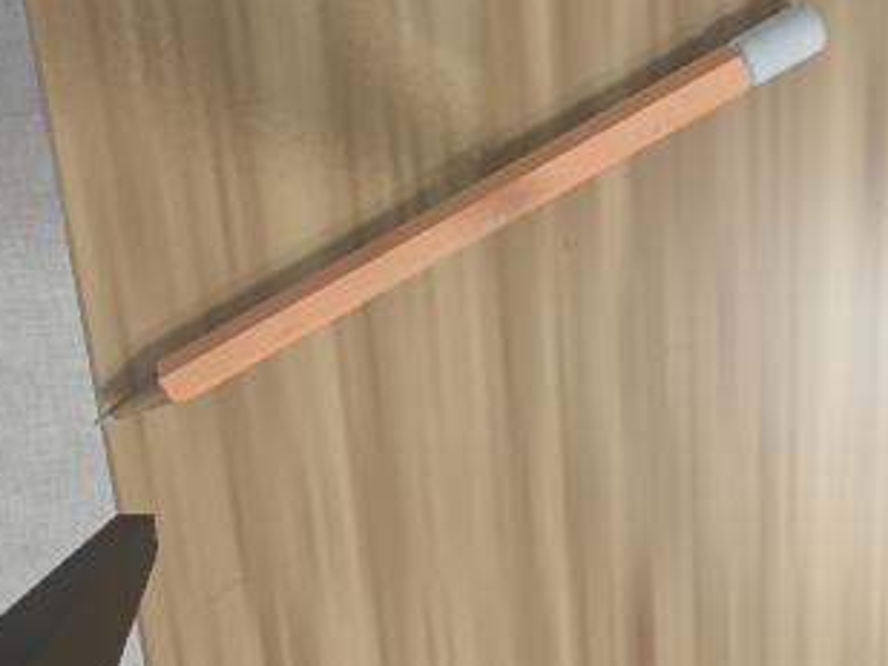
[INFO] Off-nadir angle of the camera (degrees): 19
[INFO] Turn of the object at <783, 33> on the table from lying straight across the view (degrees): 29
